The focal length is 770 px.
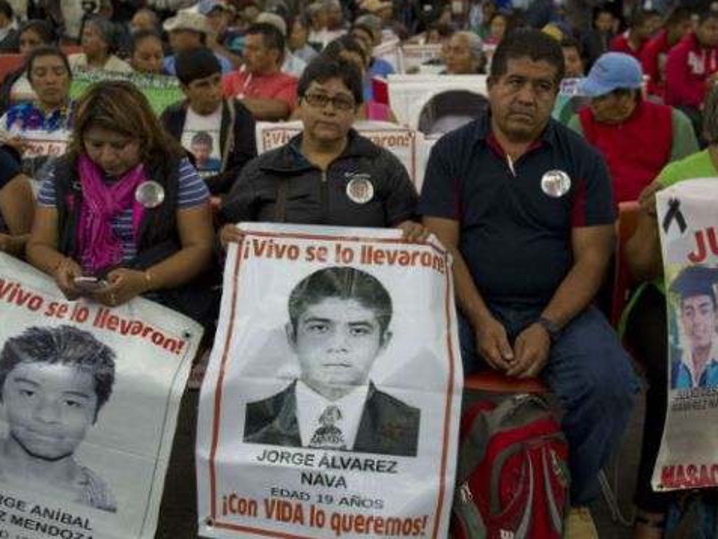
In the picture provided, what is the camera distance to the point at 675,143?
3.50m

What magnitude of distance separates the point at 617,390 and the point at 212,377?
119 cm

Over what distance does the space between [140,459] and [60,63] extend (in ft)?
8.48

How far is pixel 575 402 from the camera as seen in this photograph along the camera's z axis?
230 centimetres

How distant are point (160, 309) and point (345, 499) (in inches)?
31.8

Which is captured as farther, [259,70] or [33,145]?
[259,70]

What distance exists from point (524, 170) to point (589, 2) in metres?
10.0

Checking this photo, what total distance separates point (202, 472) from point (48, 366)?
559mm

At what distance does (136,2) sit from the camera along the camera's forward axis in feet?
32.8

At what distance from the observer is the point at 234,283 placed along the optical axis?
2.36 meters

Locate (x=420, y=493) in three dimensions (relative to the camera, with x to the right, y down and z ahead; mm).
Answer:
(171, 619, 2138)

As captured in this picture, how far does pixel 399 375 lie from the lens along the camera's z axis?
2194mm

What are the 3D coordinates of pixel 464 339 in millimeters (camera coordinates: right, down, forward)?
(339, 225, 2472)

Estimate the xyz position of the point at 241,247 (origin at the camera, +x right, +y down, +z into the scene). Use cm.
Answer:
(-37, -7, 241)

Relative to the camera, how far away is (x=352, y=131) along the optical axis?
2.78m

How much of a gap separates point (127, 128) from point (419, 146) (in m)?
1.68

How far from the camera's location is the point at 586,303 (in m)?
2.45

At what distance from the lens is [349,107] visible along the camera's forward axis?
269 centimetres

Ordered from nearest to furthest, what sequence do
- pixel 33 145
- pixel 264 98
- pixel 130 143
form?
pixel 130 143 < pixel 33 145 < pixel 264 98

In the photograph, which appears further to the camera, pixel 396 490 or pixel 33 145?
pixel 33 145

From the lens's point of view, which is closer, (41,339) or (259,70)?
(41,339)

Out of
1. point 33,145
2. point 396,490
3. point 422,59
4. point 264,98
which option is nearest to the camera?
point 396,490

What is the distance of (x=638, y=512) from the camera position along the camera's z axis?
2416mm
